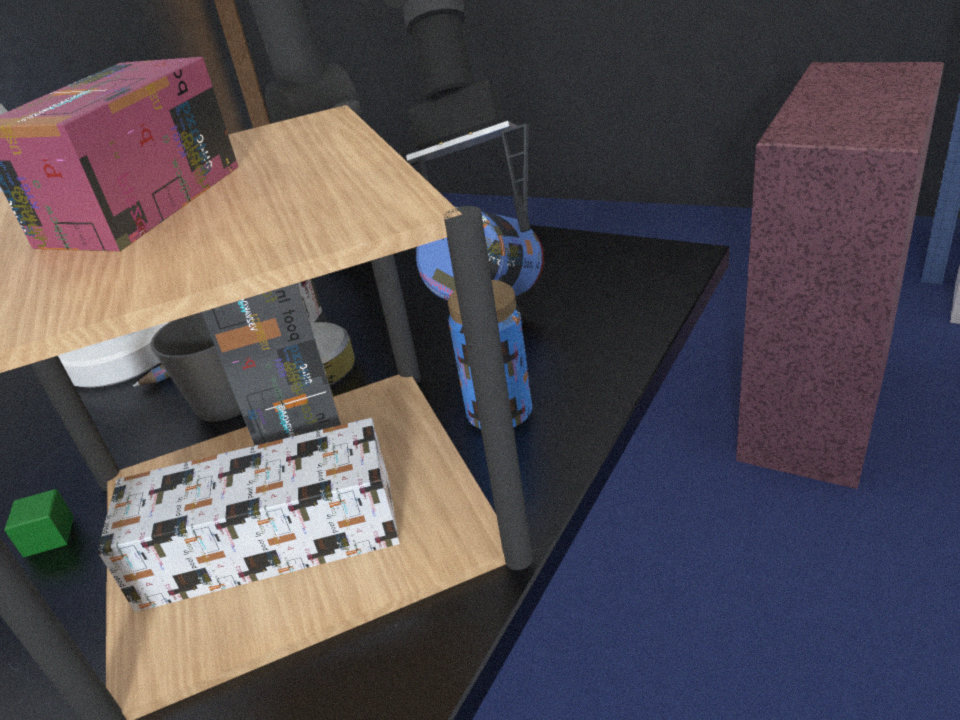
- sensor-to-cube at (39,523) distance: 63.6 cm
- measured distance the cube at (39,523) to the box at (248,515): 22.0 cm
- depth to pixel (243,377): 60.2 cm
- far object pixel (315,262) vs pixel (15,219): Pixel (15,219)
- range offset pixel (627,464) behind the box at (248,515): 144.9 cm
- pixel (225,136) range from camera: 52.1 cm
- camera-nearest of pixel (720,583) and pixel (239,437): Pixel (239,437)
- range pixel (315,262) to pixel (15,219): 25.1 cm
